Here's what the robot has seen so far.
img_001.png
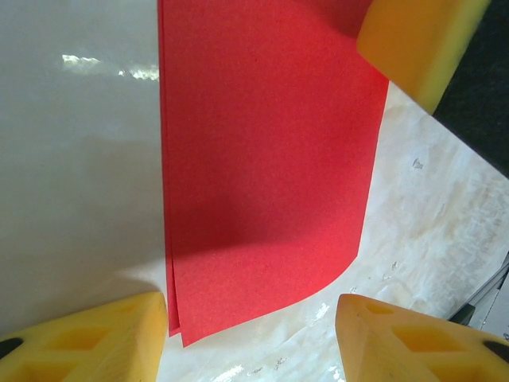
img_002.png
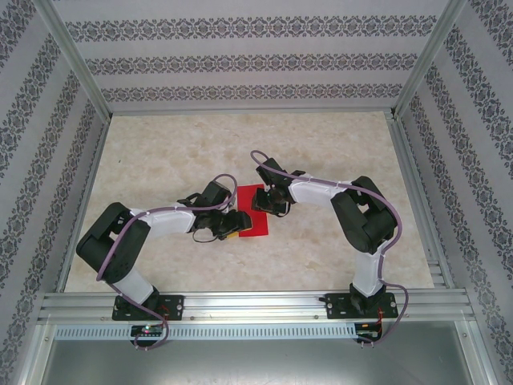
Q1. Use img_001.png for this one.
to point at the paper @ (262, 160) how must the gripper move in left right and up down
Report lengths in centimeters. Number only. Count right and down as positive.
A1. [+0.3, -3.8]

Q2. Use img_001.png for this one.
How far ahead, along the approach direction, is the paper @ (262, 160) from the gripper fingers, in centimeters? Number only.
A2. 2.4

